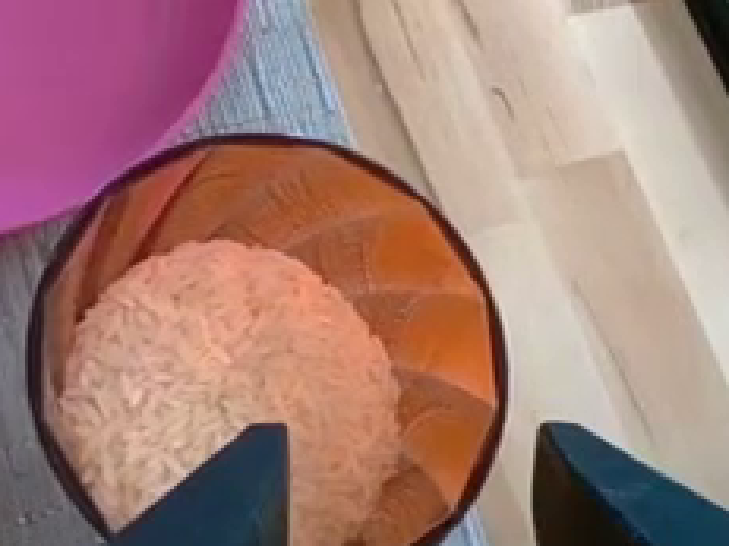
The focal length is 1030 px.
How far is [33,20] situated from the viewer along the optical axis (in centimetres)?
31.5

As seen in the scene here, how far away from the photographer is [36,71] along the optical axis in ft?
1.012

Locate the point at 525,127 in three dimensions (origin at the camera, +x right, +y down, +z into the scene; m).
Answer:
(0.056, -0.050, 0.362)

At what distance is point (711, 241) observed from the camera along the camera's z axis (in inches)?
14.46

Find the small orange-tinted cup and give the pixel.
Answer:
(269, 361)

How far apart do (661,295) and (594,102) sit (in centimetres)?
7.4

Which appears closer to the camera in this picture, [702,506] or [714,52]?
[702,506]

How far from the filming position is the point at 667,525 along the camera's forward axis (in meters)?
0.080

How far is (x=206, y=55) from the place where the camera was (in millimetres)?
307

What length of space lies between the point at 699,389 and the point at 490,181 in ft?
0.325

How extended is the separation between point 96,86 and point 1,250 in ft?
0.189

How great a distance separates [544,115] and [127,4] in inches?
5.79

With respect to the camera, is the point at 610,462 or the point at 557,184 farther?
the point at 557,184

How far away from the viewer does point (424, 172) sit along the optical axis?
13.57 inches

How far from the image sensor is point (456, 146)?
1.153 feet

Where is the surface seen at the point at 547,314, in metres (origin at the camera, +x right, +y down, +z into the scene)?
(0.060, 0.014, 0.340)

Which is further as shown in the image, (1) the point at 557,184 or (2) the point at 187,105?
(1) the point at 557,184

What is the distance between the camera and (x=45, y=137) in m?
0.299
